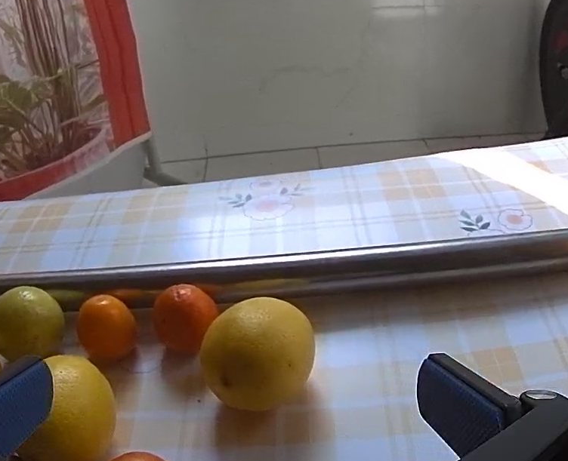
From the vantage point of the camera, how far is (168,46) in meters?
1.339

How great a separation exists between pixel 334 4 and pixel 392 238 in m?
1.075

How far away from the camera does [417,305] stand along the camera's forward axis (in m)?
0.339

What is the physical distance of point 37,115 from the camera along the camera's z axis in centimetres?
103.7

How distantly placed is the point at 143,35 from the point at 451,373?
135.8 cm

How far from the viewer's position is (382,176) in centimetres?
47.3

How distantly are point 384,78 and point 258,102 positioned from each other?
337 mm

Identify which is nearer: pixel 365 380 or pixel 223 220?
pixel 365 380

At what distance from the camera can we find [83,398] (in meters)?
0.246

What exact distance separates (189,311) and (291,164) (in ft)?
3.922

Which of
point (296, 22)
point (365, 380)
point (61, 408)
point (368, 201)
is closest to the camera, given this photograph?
point (61, 408)

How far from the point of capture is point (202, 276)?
0.341m

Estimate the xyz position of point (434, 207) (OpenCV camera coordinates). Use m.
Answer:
(0.116, -0.018, 0.426)

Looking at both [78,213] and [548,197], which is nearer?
[548,197]

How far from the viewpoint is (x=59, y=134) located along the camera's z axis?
3.565ft

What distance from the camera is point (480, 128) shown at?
1505 mm

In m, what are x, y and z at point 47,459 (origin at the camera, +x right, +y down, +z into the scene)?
(-0.110, 0.110, 0.237)

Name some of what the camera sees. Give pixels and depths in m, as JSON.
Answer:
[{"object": "long metal pole", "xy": [184, 277], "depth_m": 0.341}, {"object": "large yellow citrus", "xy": [256, 352], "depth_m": 0.260}]
